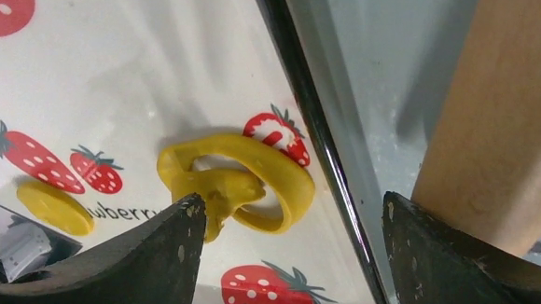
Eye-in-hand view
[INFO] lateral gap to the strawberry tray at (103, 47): left by 7 centimeters
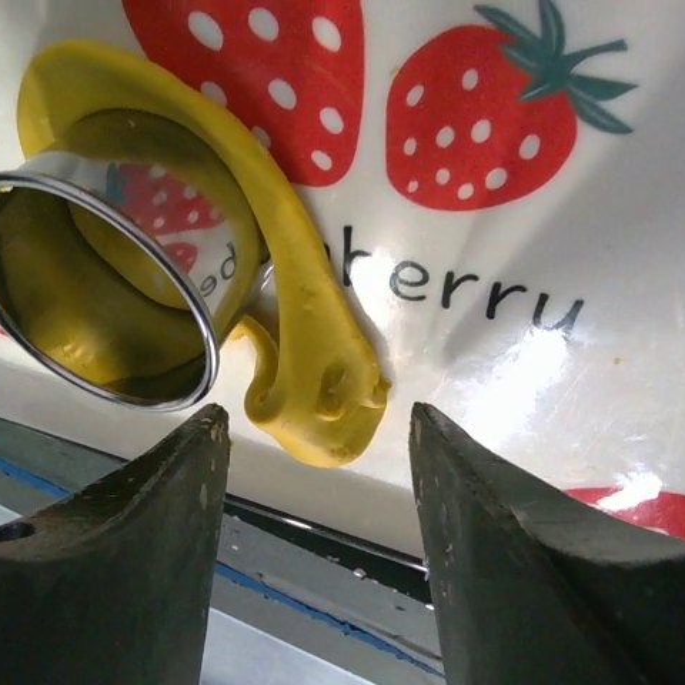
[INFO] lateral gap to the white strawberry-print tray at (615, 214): right by 5 centimeters
